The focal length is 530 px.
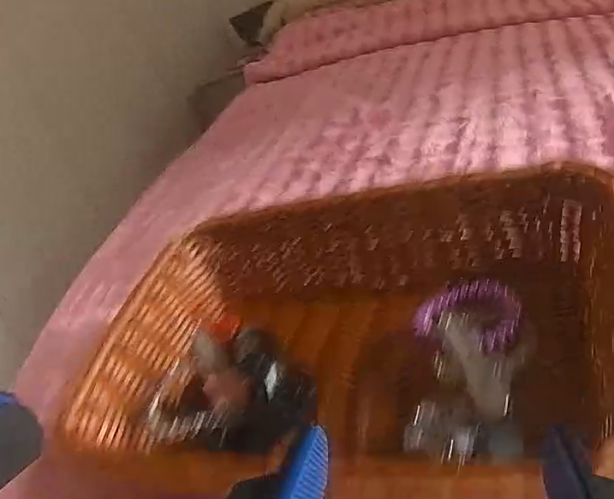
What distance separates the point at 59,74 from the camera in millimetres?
1275

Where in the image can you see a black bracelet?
(269, 399)

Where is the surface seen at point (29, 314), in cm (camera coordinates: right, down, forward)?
(-67.8, 13.0, 114.4)

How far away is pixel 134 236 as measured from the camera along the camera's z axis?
57.5cm

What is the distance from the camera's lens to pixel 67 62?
1.294m

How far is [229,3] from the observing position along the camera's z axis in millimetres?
1870

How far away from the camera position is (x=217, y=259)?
1.190 ft

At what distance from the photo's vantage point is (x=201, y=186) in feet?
1.972

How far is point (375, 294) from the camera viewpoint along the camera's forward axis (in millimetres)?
314

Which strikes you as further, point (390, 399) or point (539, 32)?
point (539, 32)

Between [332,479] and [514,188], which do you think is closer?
[332,479]

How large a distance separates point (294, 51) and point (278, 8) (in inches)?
9.31

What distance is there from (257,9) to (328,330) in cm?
179.5

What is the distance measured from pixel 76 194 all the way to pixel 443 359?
1303 mm

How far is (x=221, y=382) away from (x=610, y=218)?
20.4 cm

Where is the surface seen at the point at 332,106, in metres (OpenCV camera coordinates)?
(0.027, -0.179, 0.649)

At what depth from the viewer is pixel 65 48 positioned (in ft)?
4.221

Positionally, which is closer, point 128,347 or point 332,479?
point 332,479
